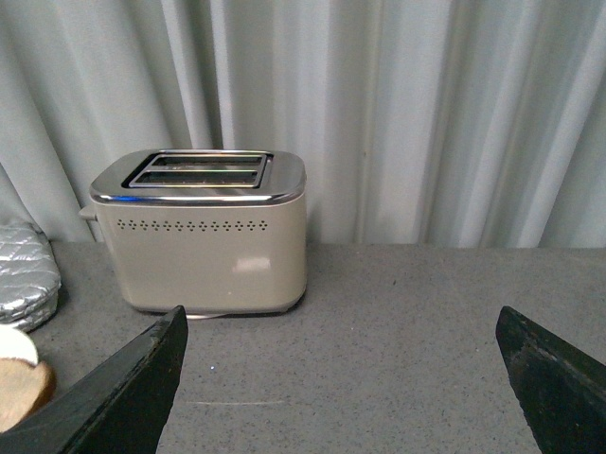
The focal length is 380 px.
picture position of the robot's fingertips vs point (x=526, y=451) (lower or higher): higher
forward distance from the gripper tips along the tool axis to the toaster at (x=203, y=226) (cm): 28.7
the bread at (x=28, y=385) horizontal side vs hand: left
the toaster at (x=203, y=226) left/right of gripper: left
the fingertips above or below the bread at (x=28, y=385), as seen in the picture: above
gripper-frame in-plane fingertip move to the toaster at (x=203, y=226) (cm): left: 12.0 and down: 13.4
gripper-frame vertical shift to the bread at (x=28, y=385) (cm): down: 24.8
